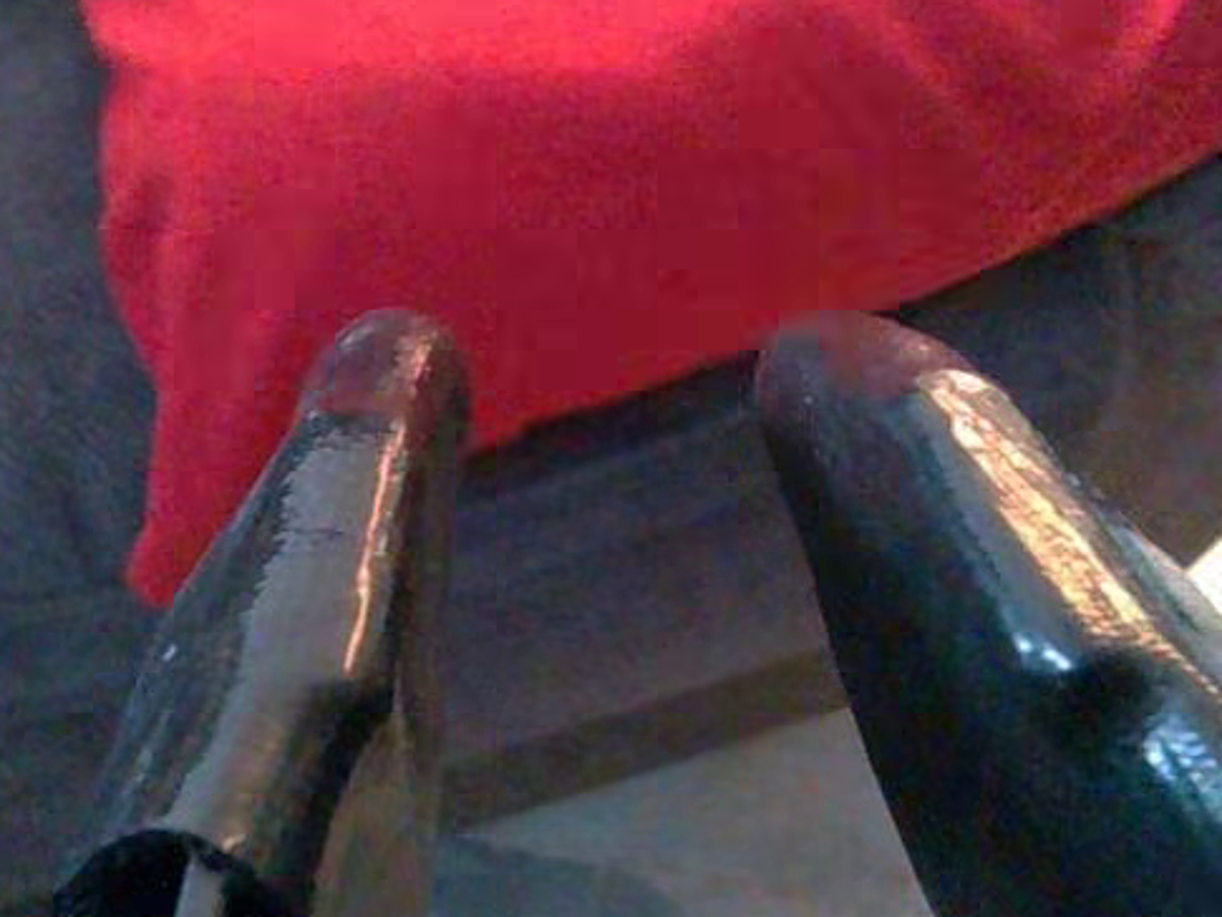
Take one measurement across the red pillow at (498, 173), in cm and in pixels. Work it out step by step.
True size ≈ 26.1 cm
Endpoints: (107, 173), (1170, 173)
Size in the image = 1170 − 107 = 1063 px
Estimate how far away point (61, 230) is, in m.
0.302
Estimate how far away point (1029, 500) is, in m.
0.064
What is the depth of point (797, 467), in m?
0.086
